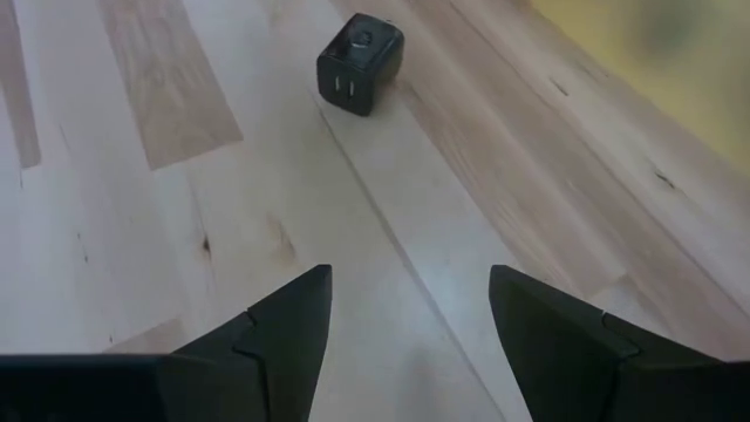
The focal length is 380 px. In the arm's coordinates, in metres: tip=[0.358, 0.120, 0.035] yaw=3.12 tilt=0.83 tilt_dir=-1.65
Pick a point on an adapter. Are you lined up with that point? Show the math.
Adapter: at (360, 47)
Going straight down, the gripper lands at: (393, 317)
Gap right in the picture ≈ -0.018 m
Gap up in the picture ≈ 0.124 m
Picture right, in the arm's axes = (cos(yaw), sin(yaw)) = (cos(3.12), sin(3.12)) = (-1.000, 0.022)
Picture up, in the arm's axes = (-sin(yaw), cos(yaw)) = (-0.022, -1.000)
Move = gap right * picture right + gap up * picture up = -0.018 * (-1.000, 0.022) + 0.124 * (-0.022, -1.000) = (0.015, -0.124) m
Goal = tip + move = (0.358, 0.120) + (0.015, -0.124) = (0.373, -0.004) m
Length of the move = sqrt(0.015^2 + (-0.124)^2) = 0.125 m
Lined up (within 0.02 m)? 0.125 >= 0.02, so no
